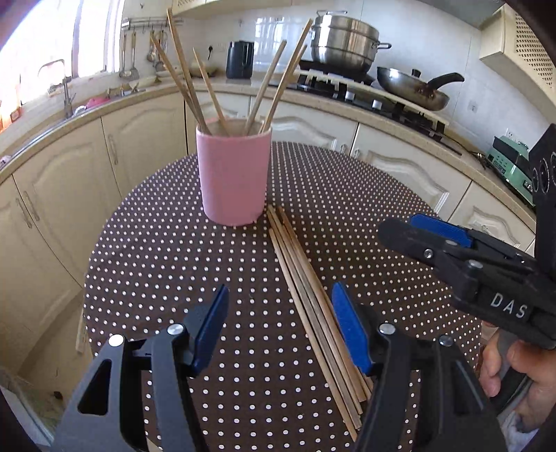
Estimate the distance between the camera and the surface at (395, 320). Answer in m.
approx. 0.184 meters
Point to a pink cup.
(234, 177)
Give an estimate of the distance between the surface at (308, 349) and the surface at (348, 261). Answer in m.
approx. 0.112 meters
Find the depth of the round dotted table at (348, 216). Answer in m.
approx. 0.294 meters
Is a frying pan visible? Write 1 for yes and 0 for no.
1
